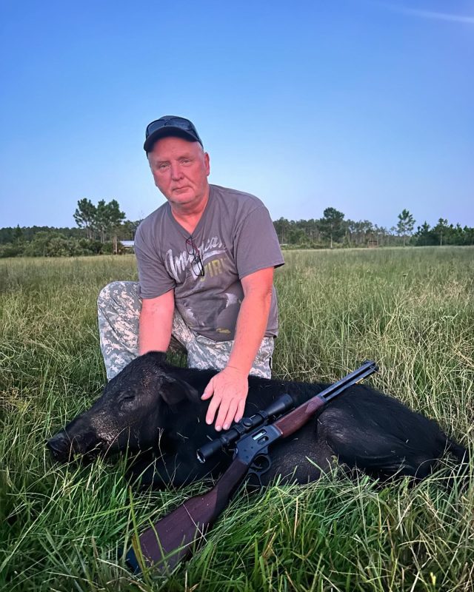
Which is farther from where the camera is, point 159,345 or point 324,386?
point 159,345

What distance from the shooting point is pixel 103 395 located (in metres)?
2.57

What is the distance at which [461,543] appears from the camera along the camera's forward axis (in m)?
1.65

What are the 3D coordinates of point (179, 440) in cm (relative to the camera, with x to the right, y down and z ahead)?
(-32, 81, 255)

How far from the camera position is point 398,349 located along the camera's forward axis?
12.1 ft

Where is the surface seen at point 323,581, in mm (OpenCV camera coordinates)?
(299, 990, 1587)

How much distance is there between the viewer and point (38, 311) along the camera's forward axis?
5.46 metres

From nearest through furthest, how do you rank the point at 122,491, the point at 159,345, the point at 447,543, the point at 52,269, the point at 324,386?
1. the point at 447,543
2. the point at 122,491
3. the point at 324,386
4. the point at 159,345
5. the point at 52,269

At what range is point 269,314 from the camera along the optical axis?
3.52 metres

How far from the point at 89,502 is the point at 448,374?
267cm

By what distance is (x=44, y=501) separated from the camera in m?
2.05

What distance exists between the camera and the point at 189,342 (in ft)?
12.2

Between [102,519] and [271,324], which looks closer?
[102,519]

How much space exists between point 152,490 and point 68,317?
2992mm

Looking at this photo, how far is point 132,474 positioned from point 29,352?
2081 millimetres

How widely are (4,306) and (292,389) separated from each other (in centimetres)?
390

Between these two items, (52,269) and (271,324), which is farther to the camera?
(52,269)

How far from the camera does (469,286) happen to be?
21.6ft

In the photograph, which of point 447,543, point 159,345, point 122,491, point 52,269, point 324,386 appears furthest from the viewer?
point 52,269

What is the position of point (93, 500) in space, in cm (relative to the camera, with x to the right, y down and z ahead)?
(-63, 90, 201)

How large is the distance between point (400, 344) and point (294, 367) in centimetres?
92

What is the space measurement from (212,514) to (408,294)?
14.5ft

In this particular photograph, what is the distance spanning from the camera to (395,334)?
13.3ft
